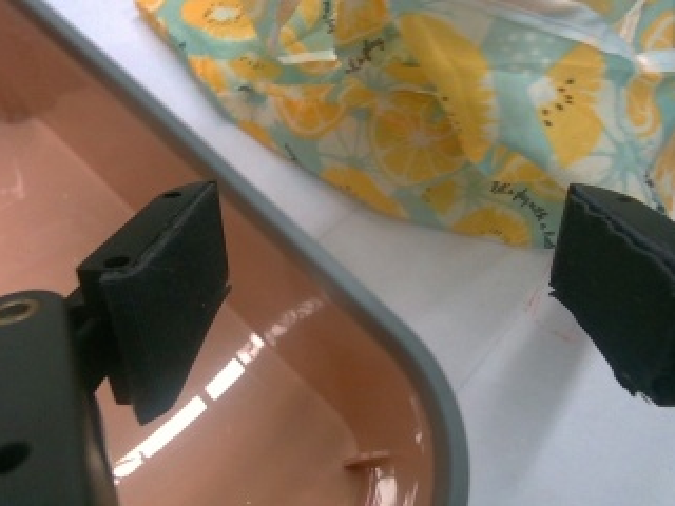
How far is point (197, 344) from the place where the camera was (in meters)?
0.095

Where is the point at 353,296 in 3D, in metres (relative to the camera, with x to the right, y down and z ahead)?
(0.004, 0.011, 0.113)

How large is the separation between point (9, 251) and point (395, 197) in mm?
167

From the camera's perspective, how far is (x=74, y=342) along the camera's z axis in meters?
0.066

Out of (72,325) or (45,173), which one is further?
(45,173)

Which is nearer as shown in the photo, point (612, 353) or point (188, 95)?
point (612, 353)

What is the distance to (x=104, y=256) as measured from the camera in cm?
7.7

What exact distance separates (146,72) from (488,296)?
212 millimetres

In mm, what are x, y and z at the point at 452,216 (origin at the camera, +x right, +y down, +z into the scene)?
(55, -18, 216)

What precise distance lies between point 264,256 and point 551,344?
0.454 ft

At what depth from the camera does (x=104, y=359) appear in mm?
77

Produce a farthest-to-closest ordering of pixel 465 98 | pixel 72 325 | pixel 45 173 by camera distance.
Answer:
pixel 45 173, pixel 465 98, pixel 72 325

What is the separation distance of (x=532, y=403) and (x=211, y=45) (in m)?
0.247

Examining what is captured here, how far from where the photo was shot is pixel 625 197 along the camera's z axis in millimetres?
93

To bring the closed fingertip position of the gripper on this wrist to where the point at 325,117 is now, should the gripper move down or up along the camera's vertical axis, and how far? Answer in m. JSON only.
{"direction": "up", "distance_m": 0.062}

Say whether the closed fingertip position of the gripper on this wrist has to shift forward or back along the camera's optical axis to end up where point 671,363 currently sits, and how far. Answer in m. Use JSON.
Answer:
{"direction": "back", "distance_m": 0.034}

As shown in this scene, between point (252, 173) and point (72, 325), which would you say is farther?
point (252, 173)

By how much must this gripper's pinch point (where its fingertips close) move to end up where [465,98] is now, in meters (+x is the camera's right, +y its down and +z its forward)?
(0.036, -0.052, 0.057)

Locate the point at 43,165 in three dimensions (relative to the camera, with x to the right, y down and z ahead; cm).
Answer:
(-13.5, -4.0, 21.7)

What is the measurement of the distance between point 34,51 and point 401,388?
0.173 meters

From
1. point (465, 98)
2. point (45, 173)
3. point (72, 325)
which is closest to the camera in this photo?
point (72, 325)

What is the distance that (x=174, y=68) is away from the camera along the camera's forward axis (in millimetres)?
255

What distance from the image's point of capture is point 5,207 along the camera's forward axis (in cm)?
20.5

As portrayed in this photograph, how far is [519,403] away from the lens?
18.5 centimetres

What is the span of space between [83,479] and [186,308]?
1.76 inches

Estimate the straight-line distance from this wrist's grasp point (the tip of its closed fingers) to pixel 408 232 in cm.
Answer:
11.3

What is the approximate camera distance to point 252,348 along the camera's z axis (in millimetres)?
187
